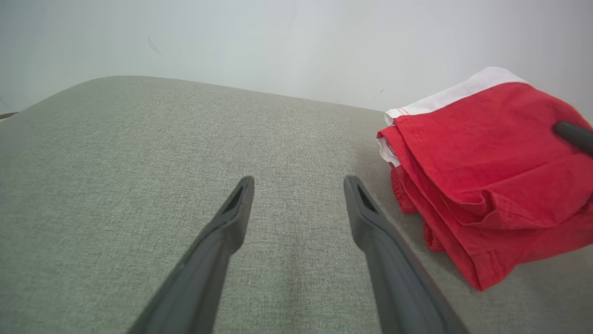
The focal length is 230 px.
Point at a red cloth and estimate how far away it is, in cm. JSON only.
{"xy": [493, 177], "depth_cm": 17.0}
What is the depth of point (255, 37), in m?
0.503
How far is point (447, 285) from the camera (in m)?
0.163
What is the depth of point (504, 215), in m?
0.143
